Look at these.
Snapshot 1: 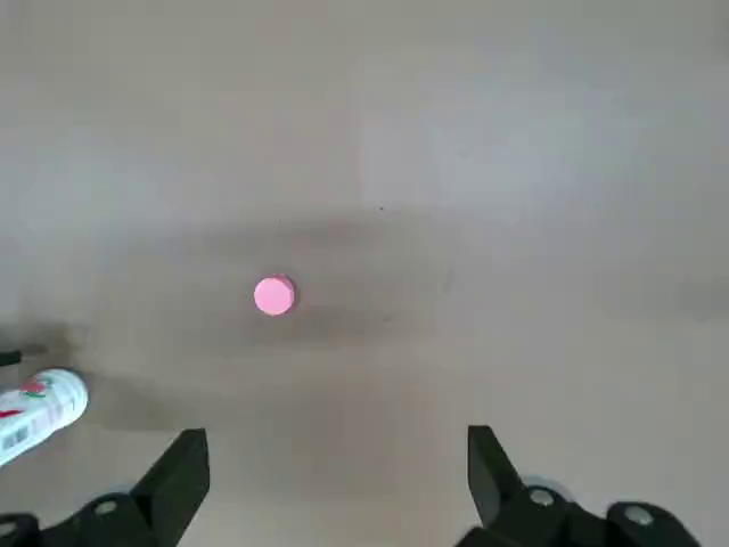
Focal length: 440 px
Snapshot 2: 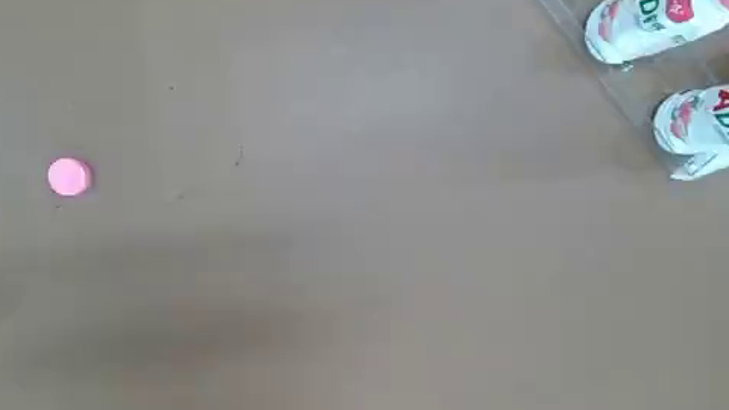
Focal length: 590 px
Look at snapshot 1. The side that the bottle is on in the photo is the left.
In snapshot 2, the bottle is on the right.
